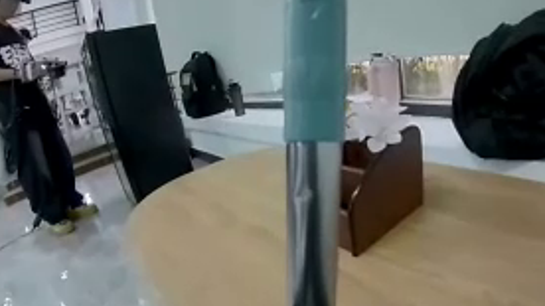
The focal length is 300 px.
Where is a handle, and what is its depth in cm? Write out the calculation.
Pixel: (311, 178)
Edges: (287, 222), (336, 223)
Size in pixels = √((336 − 287)² + (223 − 222)²) = 49 px
True size ≈ 1.4 cm
Distance from the camera = focal length × true size ÷ size in pixels = 300 × 1.4 ÷ 49 = 8.6 cm
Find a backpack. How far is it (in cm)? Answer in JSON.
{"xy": [534, 89], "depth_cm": 53.5}
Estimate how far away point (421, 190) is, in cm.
40.5
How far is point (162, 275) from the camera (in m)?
0.373
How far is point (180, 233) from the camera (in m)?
0.468
